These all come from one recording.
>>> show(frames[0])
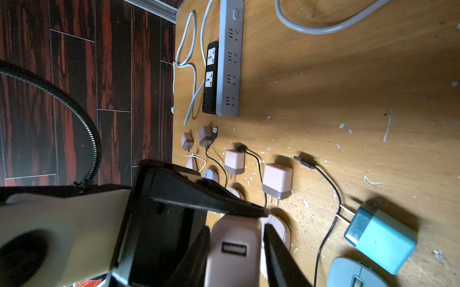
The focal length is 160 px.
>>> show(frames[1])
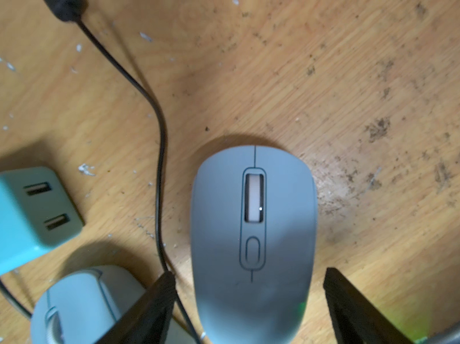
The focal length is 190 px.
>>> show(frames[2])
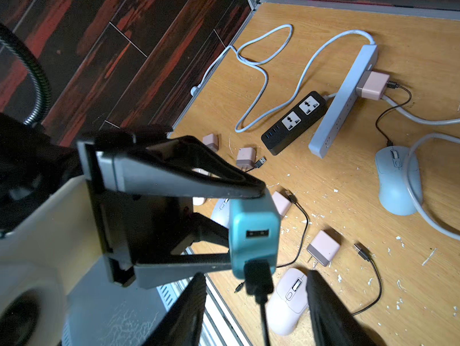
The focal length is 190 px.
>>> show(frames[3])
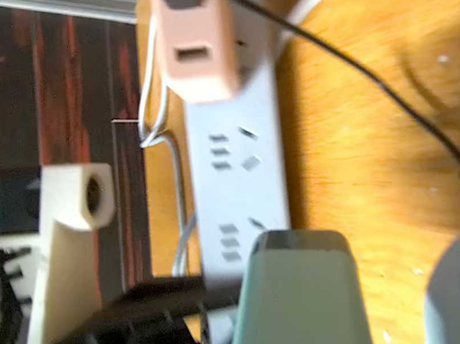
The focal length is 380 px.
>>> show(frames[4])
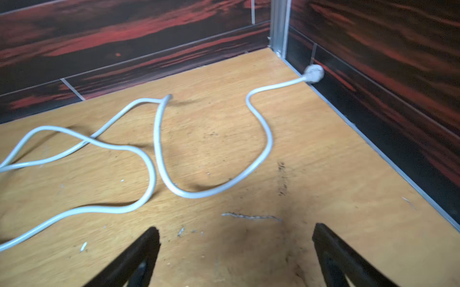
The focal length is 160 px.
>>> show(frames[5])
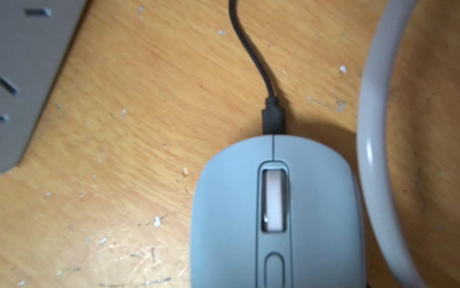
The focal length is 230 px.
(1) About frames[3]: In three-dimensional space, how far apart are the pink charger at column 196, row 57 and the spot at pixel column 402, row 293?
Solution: Around 117 mm.
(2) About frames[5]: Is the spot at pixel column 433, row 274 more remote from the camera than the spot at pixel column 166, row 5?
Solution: No.
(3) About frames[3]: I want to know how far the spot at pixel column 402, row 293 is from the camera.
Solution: Around 133 mm.
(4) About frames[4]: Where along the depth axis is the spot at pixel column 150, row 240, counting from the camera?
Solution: Around 85 mm.
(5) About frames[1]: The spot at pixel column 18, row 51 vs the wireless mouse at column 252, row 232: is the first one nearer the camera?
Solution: No.
